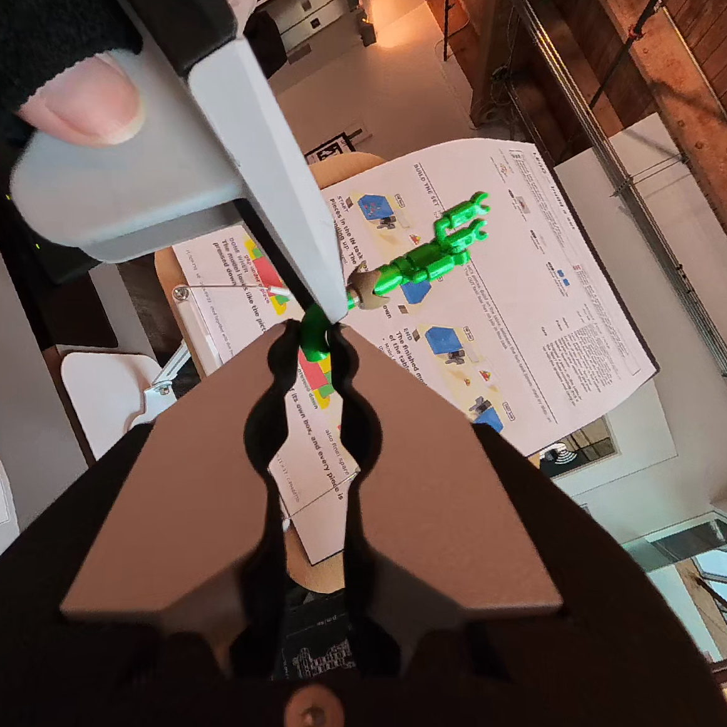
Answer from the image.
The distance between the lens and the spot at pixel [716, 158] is 370 cm.
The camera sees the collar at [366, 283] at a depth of 14 cm.
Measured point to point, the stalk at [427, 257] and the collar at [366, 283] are 2 cm apart.
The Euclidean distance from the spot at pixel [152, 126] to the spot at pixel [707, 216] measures 515 cm.
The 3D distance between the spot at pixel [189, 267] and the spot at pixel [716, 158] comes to 436 cm.
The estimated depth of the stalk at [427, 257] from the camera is 15 cm.
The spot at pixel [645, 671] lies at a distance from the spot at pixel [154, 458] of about 7 cm.
